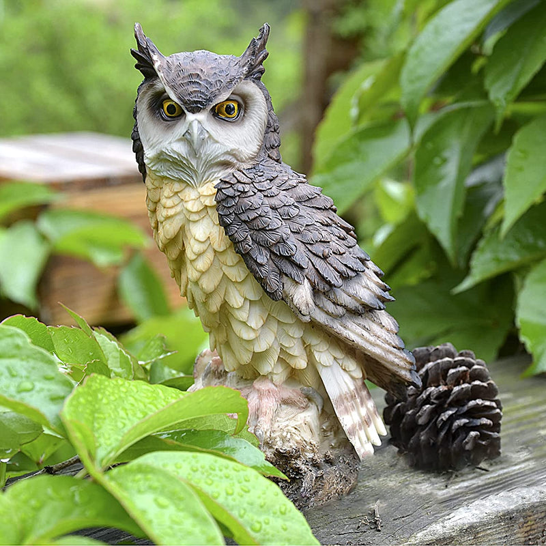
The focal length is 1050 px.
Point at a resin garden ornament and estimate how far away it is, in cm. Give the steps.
Position in the image: (265, 266)
Edges: (138, 27), (353, 481)
Size in the image = sqrt((353 - 138)**2 + (481 - 27)**2) = 502 px
Real size ~ 20.2 cm
Distance = focal length * real size / size in the image = 1050 * 20.2 / 502 = 42.3 cm
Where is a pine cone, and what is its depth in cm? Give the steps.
Position in the image: (447, 411)
Edges: (436, 469), (455, 349)
Size in the image = sqrt((455 - 436)**2 + (469 - 349)**2) = 121 px
Real size ~ 5.4 cm
Distance = focal length * real size / size in the image = 1050 * 5.4 / 121 = 46.9 cm
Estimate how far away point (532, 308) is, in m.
0.558
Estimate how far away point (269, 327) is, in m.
0.426
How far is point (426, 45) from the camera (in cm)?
59.0
